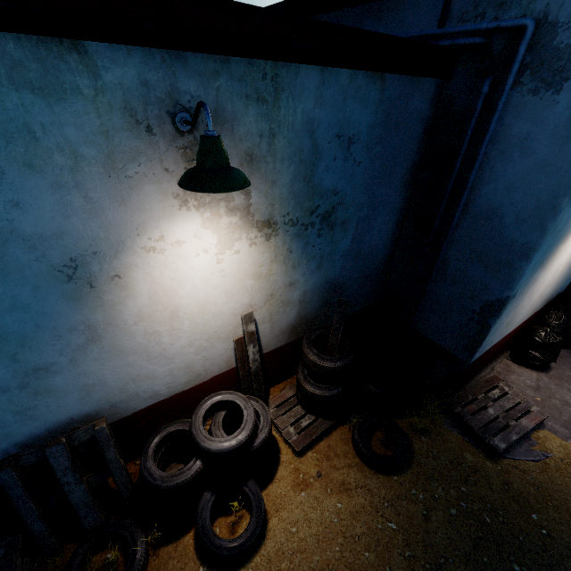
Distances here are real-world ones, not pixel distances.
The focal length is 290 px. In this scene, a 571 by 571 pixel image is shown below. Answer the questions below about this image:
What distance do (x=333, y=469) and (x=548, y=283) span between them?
413cm

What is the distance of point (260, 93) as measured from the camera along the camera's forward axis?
2.22 m

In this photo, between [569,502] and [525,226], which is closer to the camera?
[525,226]

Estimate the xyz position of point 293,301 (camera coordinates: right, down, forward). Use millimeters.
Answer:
(110, 203, 3705)

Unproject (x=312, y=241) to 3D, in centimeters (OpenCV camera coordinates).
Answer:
(32, -52, 335)

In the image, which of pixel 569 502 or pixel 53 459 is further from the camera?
pixel 569 502

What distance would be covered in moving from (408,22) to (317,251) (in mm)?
2900

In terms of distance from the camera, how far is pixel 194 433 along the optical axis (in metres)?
2.85

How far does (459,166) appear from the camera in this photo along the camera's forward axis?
10.7 feet

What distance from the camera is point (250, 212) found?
106 inches

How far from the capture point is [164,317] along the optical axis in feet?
9.00

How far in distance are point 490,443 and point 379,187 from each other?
361cm

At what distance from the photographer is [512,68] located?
264 centimetres

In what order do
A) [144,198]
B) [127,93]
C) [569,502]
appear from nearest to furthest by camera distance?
[127,93] → [144,198] → [569,502]

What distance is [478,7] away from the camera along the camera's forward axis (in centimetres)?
281

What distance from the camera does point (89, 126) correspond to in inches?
69.5

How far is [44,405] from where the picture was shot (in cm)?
251

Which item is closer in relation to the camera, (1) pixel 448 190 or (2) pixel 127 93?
(2) pixel 127 93

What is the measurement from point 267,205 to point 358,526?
3.47m

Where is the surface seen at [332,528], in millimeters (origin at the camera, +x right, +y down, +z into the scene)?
(493, 2561, 3008)

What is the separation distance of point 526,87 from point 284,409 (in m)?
4.45

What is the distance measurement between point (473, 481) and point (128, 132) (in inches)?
196

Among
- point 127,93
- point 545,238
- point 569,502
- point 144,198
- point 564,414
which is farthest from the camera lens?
point 564,414
